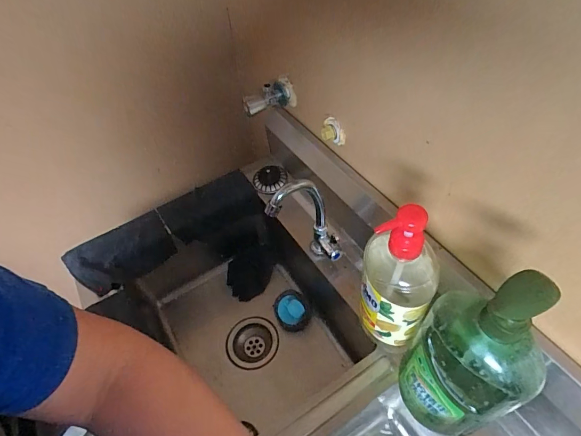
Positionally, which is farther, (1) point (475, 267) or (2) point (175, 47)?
(2) point (175, 47)

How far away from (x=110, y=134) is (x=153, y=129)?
0.380 ft

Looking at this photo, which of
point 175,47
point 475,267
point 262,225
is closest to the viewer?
point 475,267

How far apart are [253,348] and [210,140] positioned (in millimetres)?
468

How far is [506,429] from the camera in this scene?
454 mm

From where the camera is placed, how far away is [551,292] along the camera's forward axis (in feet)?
0.871

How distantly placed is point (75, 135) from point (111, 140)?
7.9 cm

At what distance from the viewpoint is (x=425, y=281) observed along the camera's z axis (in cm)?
38.8

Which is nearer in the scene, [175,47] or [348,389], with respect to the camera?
[348,389]

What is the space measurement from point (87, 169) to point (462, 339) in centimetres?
89.9

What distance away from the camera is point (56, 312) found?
267mm

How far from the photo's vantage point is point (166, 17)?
0.465 meters

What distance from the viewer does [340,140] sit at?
23.31 inches

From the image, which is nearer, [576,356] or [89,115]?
[576,356]

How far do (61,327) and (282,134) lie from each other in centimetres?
55.8

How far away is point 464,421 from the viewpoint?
38.6 centimetres

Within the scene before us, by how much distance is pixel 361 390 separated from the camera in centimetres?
49.5

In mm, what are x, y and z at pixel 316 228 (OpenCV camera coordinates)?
(44, 18, 603)

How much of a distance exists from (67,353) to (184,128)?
24.04 inches

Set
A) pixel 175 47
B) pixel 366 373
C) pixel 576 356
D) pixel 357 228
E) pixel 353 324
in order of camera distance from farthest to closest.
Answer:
pixel 353 324 → pixel 357 228 → pixel 175 47 → pixel 366 373 → pixel 576 356

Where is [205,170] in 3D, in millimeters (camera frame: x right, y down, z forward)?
(-212, -117, 892)

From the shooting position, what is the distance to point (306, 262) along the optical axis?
84.7 centimetres

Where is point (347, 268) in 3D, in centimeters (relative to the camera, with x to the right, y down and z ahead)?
(9.8, 8.7, 61.9)
